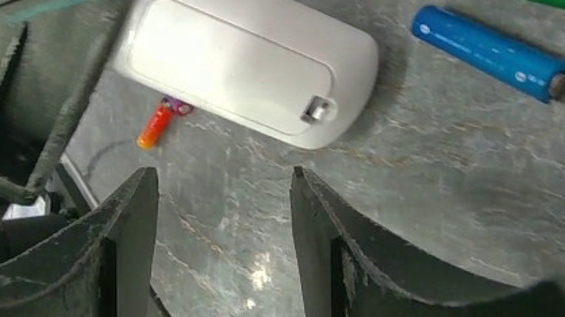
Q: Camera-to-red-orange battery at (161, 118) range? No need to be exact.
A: ~12 inches
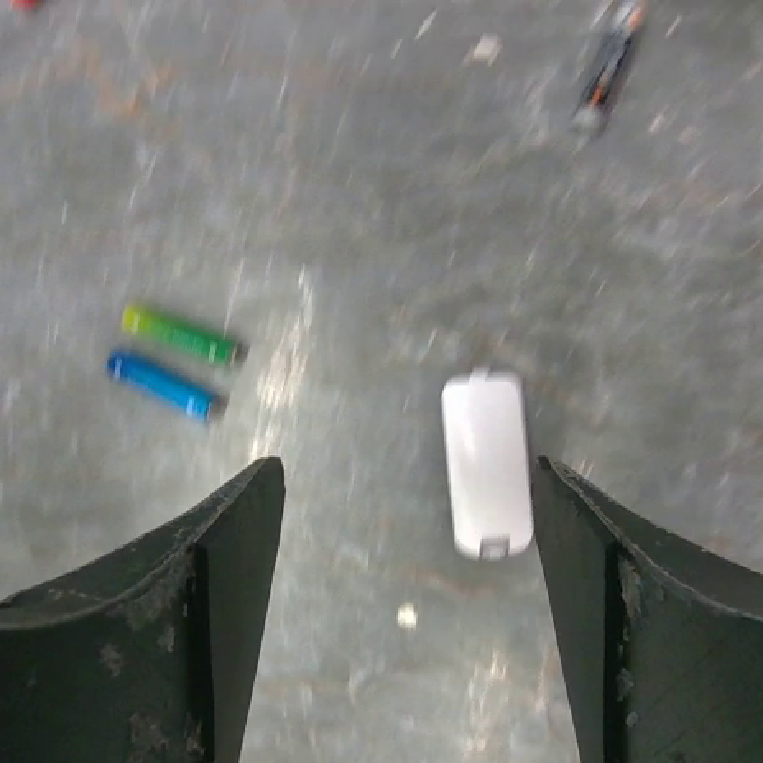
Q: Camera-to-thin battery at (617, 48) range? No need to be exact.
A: ~8 inches
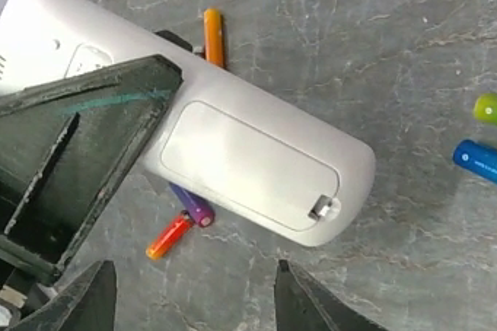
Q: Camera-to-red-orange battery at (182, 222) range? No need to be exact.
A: ~13 inches
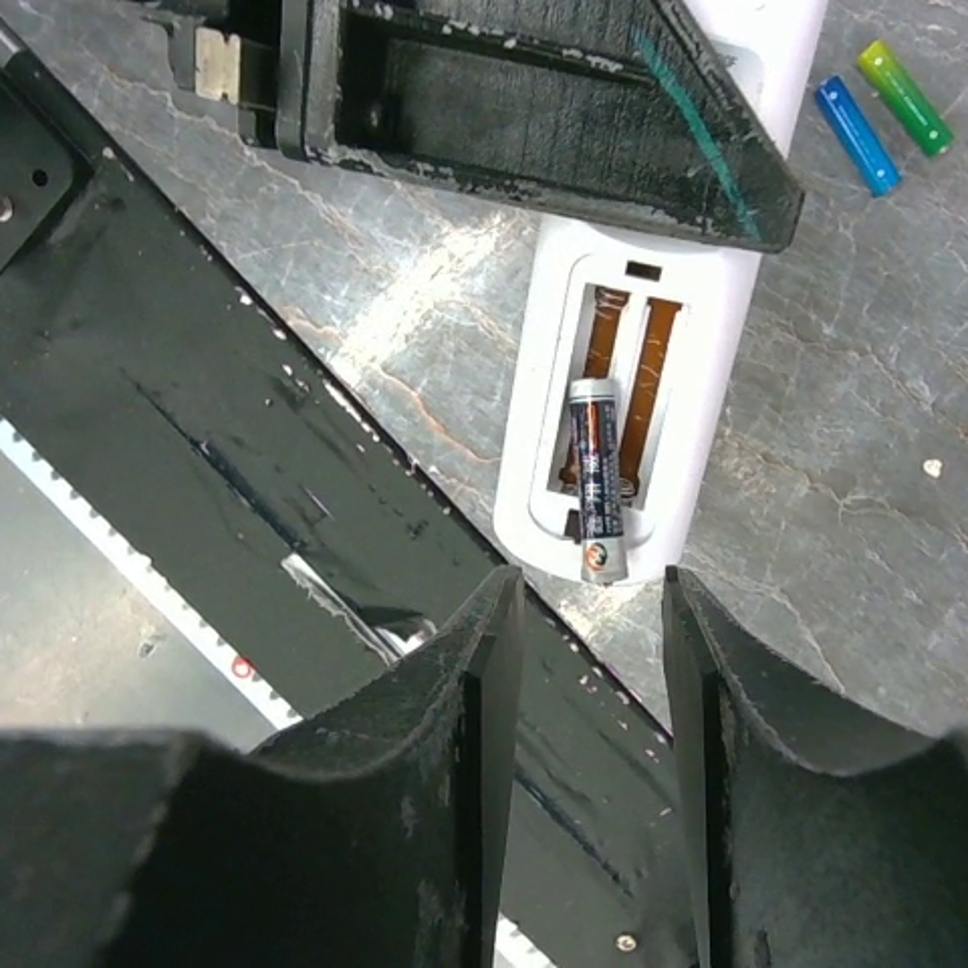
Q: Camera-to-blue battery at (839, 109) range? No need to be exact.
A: ~11 inches
